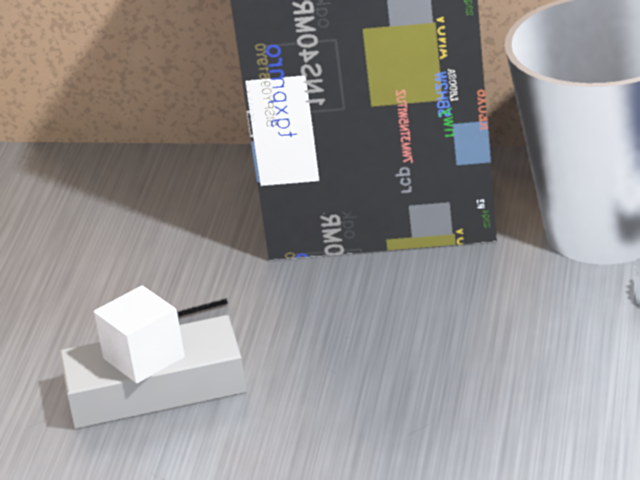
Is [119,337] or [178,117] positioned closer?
[119,337]

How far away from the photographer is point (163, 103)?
108.2cm

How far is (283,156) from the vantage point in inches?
38.15

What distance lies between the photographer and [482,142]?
96.3 cm

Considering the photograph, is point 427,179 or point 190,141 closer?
point 427,179

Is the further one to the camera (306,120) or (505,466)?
(306,120)

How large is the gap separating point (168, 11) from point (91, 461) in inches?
9.87

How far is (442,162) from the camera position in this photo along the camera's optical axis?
96.9 centimetres

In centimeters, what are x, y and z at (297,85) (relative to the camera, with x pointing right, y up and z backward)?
(-1.0, 6.5, -94.9)

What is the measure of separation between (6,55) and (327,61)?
0.210 m

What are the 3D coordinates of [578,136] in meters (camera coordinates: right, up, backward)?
(0.107, 0.043, -0.926)

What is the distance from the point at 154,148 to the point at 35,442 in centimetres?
22.4

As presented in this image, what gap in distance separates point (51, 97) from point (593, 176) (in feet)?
0.960

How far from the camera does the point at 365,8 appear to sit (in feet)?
3.045

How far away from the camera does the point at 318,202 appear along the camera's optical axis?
0.982 m

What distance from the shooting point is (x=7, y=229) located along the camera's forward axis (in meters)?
1.046

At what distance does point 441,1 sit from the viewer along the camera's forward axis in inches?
36.45

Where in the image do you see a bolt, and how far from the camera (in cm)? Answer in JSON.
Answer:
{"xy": [202, 307], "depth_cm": 97.1}
